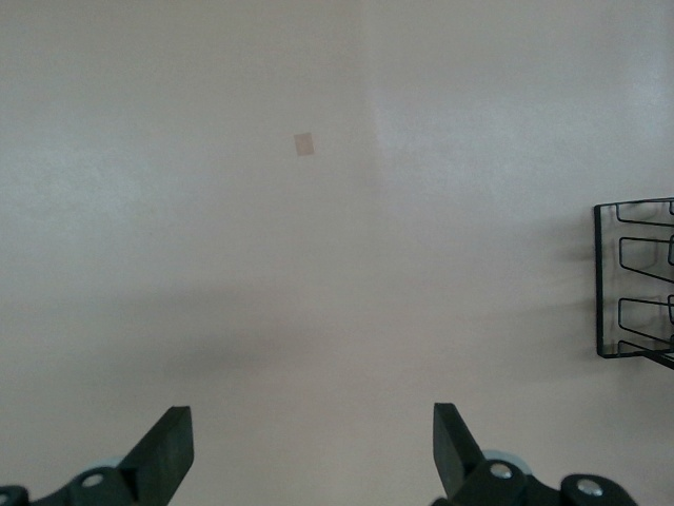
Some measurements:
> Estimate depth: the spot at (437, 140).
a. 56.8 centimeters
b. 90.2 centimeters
a.
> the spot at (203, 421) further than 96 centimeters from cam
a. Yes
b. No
b.
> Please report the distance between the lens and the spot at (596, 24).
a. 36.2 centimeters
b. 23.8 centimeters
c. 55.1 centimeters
c.
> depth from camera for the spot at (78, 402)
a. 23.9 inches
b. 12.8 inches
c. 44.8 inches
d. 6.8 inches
a.
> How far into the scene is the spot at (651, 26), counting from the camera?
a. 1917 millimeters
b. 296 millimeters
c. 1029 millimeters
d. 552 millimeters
d.
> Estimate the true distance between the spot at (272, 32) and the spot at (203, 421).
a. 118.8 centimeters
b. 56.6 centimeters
b.
